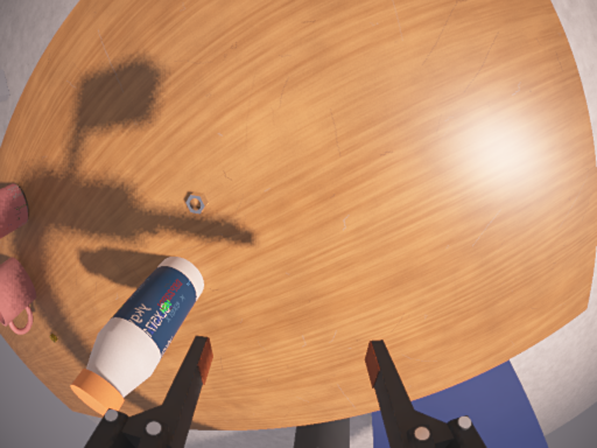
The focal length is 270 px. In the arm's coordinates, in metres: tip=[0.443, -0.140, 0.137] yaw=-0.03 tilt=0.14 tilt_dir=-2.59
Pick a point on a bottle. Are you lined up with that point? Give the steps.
Bottle: pixel (139, 335)
Spot straight below the gripper: (307, 243)
Offset right in the picture ≈ -0.089 m
Offset up in the picture ≈ -0.029 m
Picture right, in the arm's axes = (cos(yaw), sin(yaw)) = (cos(-0.03), sin(-0.03)) = (1.000, -0.030)
Picture up, in the arm's axes = (-sin(yaw), cos(yaw)) = (0.030, 1.000)
Move = offset right × picture right + offset up × picture up = -0.089 × (1.000, -0.030) + (-0.029) × (0.030, 1.000) = (-0.090, -0.026) m
New position = tip + move = (0.443, -0.140) + (-0.090, -0.026) = (0.353, -0.166) m
Distance to move = √((-0.090)² + (-0.026)²) = 0.094 m
Lined up (within 0.02 m)? 0.094 ≥ 0.02, so no
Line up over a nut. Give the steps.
Nut: pixel (194, 205)
Spot straight below the gripper: (307, 243)
Offset right in the picture ≈ -0.080 m
Offset up in the picture ≈ 0.023 m
Picture right, in the arm's axes = (cos(yaw), sin(yaw)) = (cos(-0.03), sin(-0.03)) = (1.000, -0.030)
Picture up, in the arm's axes = (-sin(yaw), cos(yaw)) = (0.030, 1.000)
Move = offset right × picture right + offset up × picture up = -0.080 × (1.000, -0.030) + 0.023 × (0.030, 1.000) = (-0.079, 0.025) m
New position = tip + move = (0.443, -0.140) + (-0.079, 0.025) = (0.364, -0.115) m
Distance to move = √((-0.079)² + 0.025²) = 0.083 m
Lined up before moving (within 0.02 m)? 0.083 ≥ 0.02, so no
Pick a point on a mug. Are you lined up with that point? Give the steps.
Mug: pixel (15, 294)
Spot straight below the gripper: (307, 243)
Offset right in the picture ≈ -0.413 m
Offset up in the picture ≈ -0.117 m
Picture right, in the arm's axes = (cos(yaw), sin(yaw)) = (cos(-0.03), sin(-0.03)) = (1.000, -0.030)
Picture up, in the arm's axes = (-sin(yaw), cos(yaw)) = (0.030, 1.000)
Move = offset right × picture right + offset up × picture up = -0.413 × (1.000, -0.030) + (-0.117) × (0.030, 1.000) = (-0.417, -0.105) m
New position = tip + move = (0.443, -0.140) + (-0.417, -0.105) = (0.026, -0.245) m
Distance to move = √((-0.417)² + (-0.105)²) = 0.430 m
Lined up (within 0.02 m)? 0.430 ≥ 0.02, so no
